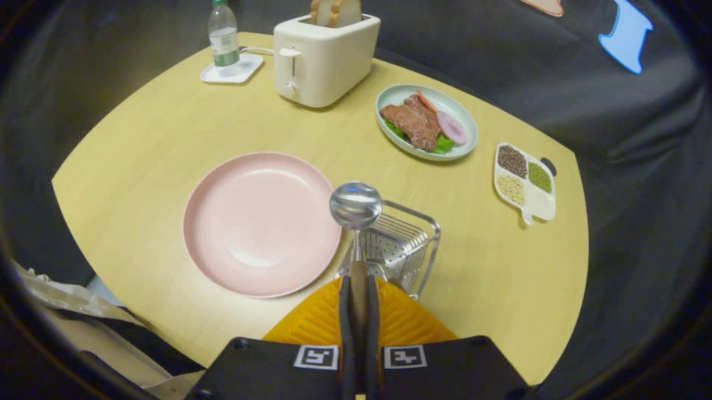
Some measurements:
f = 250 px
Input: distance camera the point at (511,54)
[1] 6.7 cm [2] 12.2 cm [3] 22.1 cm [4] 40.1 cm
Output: [4]
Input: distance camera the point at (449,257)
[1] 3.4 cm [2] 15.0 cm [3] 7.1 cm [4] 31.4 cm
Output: [4]
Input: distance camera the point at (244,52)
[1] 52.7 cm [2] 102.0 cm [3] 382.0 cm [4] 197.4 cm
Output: [1]
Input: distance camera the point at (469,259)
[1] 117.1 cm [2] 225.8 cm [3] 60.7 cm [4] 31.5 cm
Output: [4]
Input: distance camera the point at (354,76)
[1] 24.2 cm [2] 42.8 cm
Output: [2]
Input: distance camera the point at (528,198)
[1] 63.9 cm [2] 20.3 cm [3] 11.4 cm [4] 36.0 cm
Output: [4]
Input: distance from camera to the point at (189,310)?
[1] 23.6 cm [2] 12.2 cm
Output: [1]
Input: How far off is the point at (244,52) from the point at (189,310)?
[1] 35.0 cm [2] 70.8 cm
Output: [2]
